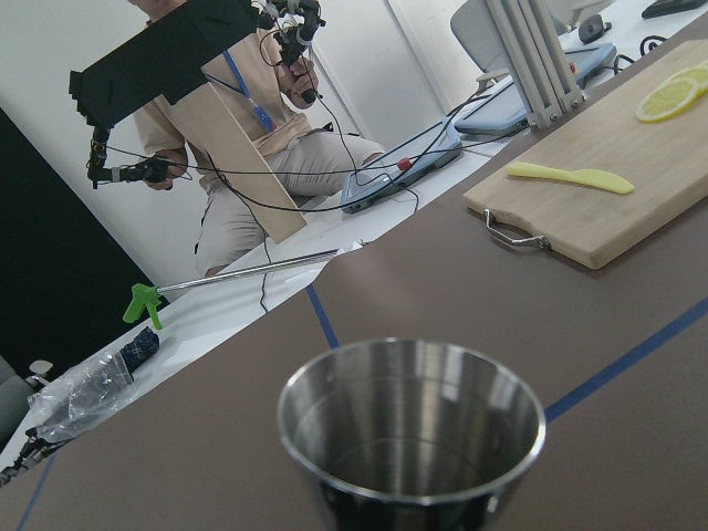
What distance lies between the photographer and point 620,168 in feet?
1.525

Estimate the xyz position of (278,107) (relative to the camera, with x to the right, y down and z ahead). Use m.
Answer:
(-0.248, -0.522, 1.672)

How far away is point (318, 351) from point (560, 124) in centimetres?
40.8

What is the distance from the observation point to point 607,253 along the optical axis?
0.392m

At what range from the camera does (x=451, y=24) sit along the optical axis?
2.076 meters

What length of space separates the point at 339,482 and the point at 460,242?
0.415 metres

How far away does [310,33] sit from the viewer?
1.205m

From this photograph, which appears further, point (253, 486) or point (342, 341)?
point (342, 341)

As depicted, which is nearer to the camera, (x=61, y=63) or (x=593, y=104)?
(x=593, y=104)

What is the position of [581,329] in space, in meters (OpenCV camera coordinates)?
(0.158, 0.042, 0.359)

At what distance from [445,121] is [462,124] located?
0.286 feet

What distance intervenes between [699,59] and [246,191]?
3.026 ft

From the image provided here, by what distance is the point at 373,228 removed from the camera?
1.021m

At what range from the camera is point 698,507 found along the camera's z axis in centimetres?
23.2

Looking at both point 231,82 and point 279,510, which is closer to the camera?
point 279,510

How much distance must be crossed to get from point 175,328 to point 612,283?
1.007 meters

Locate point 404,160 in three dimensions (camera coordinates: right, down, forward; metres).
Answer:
(0.105, -0.227, 1.088)

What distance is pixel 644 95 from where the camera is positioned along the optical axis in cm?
55.4

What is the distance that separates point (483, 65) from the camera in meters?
2.143

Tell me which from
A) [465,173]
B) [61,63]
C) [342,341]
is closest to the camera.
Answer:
[342,341]

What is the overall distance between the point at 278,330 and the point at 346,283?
10.0 cm

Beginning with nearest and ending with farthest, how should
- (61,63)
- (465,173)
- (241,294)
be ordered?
(465,173) → (241,294) → (61,63)

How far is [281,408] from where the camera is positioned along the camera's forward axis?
0.214 meters
